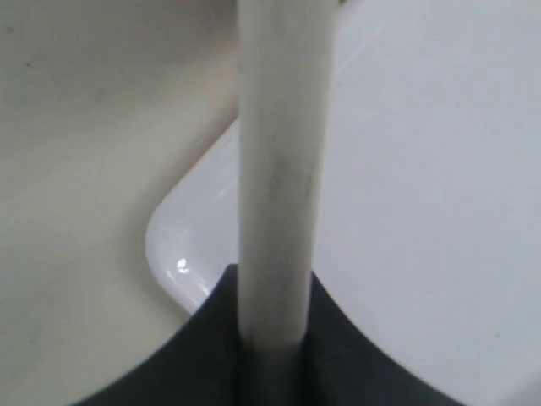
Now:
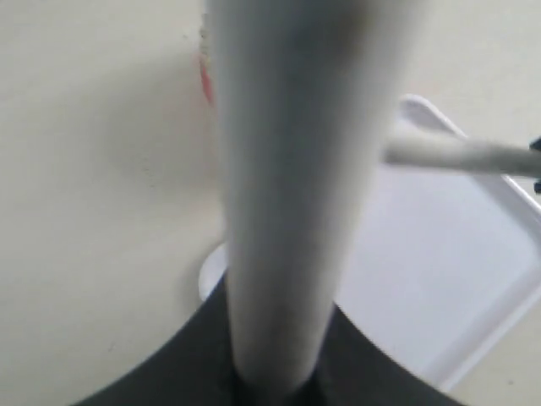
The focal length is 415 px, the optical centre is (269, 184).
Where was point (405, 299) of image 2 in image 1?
[523, 246]
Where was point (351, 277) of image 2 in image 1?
[420, 212]
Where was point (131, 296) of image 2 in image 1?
[30, 260]
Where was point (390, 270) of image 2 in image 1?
[500, 194]
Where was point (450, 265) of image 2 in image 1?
out of view
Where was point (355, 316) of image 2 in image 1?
[425, 278]
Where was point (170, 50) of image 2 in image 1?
out of view
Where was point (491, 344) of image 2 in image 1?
out of view
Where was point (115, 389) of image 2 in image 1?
on the gripper
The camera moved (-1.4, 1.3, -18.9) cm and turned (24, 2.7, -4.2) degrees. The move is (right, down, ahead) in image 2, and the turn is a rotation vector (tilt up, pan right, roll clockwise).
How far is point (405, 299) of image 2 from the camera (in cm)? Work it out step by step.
In image 1: (523, 246)
Lens distortion: small
Corrected for the turn = (523, 246) rotated by (-24, -2.7, 4.2) degrees = (526, 465)
Disparity in y = 465 - 299 = 166 px
Pixels from centre = 465 - 184 = 281 px
Depth = (focal length × move down - pixels from centre × move ahead) / disparity = (415 × 1.3 - 281 × (-18.9)) / 166 = (539.5 - (-5310.9)) / 166 = 5850.4 / 166 = 35.2 cm
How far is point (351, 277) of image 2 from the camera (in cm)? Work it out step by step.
In image 1: (420, 212)
Lens distortion: small
Corrected for the turn = (420, 212) rotated by (-24, -2.7, 4.2) degrees = (407, 413)
Disparity in y = 413 - 277 = 136 px
Pixels from centre = 413 - 184 = 229 px
Depth = (focal length × move down - pixels from centre × move ahead) / disparity = (415 × 1.3 - 229 × (-18.9)) / 136 = (539.5 - (-4328.1)) / 136 = 4867.6 / 136 = 35.8 cm
